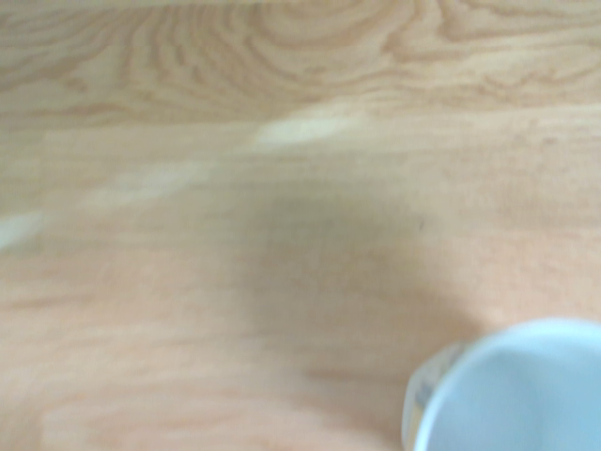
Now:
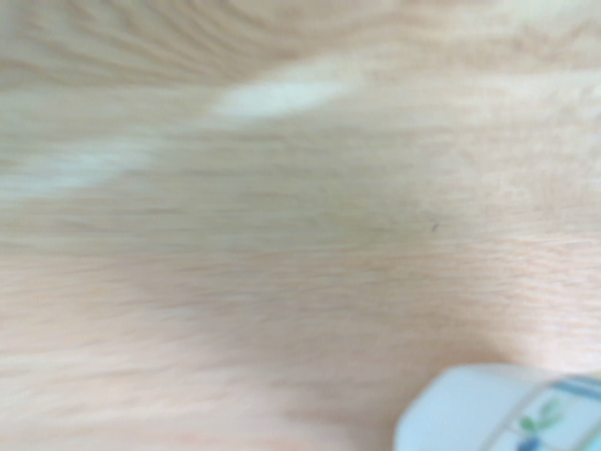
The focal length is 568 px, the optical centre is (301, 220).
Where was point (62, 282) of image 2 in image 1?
[142, 268]
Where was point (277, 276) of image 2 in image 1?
[303, 263]
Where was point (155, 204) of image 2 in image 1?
[212, 209]
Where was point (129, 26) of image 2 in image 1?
[193, 79]
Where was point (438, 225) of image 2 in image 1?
[424, 224]
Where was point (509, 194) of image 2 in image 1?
[477, 200]
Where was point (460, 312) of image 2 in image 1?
[442, 290]
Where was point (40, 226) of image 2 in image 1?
[127, 226]
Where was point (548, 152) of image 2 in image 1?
[506, 169]
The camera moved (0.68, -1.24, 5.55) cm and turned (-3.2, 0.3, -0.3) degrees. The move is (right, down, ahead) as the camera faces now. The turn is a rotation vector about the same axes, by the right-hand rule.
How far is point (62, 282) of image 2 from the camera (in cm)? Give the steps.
In image 1: (142, 268)
Lens distortion: small
Corrected for the turn = (142, 268) rotated by (3.2, -0.3, 0.3) degrees = (139, 235)
Shift in x = 139 - 62 = 77 px
Pixels from centre = 139 - 301 = -162 px
Depth = (focal length × move right - pixels from centre × move ahead) / shift = (568 × 0.68 - (-162) × 5.55) / 77 = (386.24 - (-899.1)) / 77 = 1285.34 / 77 = 16.7 cm
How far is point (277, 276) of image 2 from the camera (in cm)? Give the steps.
In image 1: (303, 263)
Lens distortion: small
Corrected for the turn = (303, 263) rotated by (3.2, -0.3, 0.3) degrees = (300, 231)
Shift in y = 231 - 276 = -45 px
Pixels from centre = 231 - 220 = 11 px
Depth = (focal length × move down - pixels from centre × move ahead) / shift = (568 × (-1.24) - 11 × 5.55) / (-45) = (-704.32 - 61.05) / (-45) = -765.37 / (-45) = 17.0 cm
